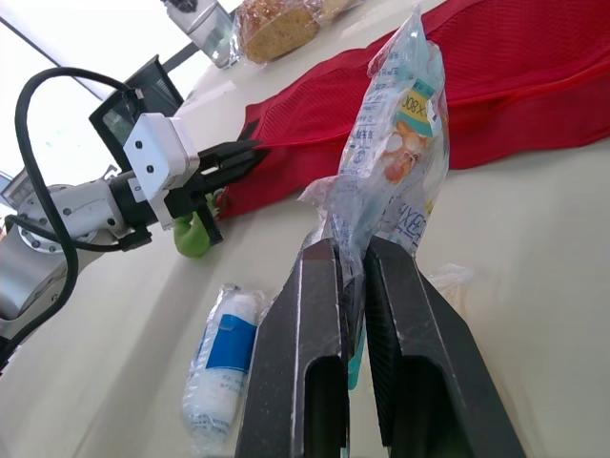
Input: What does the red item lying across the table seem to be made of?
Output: Mesh fabric
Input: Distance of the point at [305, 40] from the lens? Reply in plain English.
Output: The range from the camera to the point at [305, 40] is 50.7cm.
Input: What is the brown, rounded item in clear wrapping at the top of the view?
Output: Bread
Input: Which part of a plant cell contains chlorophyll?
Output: The chloroplast
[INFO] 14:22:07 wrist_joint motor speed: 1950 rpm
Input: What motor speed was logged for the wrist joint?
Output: The logged wrist joint motor speed was 1950 rpm.
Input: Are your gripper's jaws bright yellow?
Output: No, your gripper's jaws are black.
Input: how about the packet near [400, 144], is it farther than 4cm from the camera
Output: Yes
